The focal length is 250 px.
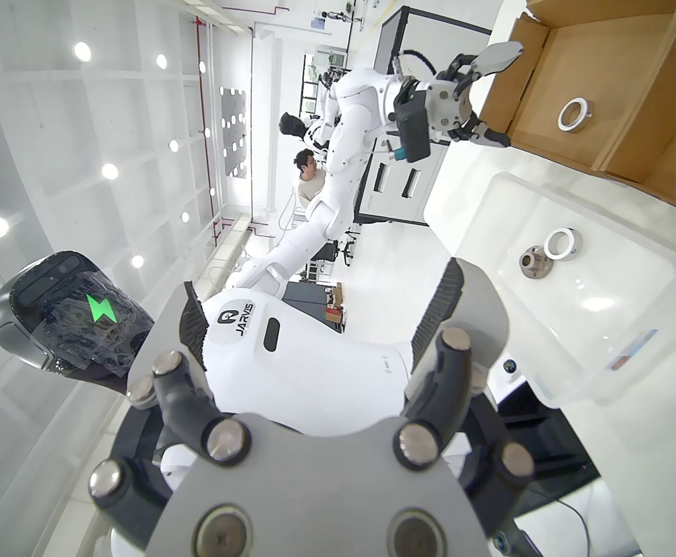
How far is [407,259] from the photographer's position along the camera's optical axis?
2.991 m

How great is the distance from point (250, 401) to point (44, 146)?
4.130 m

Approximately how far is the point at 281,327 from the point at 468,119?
0.440 meters

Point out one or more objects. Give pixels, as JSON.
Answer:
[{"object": "boxed ring", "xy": [574, 116]}]

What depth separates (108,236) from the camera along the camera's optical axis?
3.678 m

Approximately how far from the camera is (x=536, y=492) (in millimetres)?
649

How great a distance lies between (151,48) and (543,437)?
20.112 ft

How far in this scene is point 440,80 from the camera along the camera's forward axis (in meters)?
0.322

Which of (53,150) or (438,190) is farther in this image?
(53,150)

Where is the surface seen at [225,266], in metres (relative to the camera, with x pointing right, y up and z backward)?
(-2.363, 0.107, -6.105)

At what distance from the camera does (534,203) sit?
42.8 cm

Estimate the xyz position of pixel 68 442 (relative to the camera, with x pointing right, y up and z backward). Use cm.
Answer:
(-345.7, -235.0, -322.7)

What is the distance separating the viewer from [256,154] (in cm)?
617.8

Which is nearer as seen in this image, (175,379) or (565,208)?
(175,379)

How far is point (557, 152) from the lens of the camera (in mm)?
380

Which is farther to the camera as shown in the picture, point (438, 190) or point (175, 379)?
point (438, 190)

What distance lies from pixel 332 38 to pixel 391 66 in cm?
566.4

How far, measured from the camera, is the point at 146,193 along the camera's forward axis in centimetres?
426.5
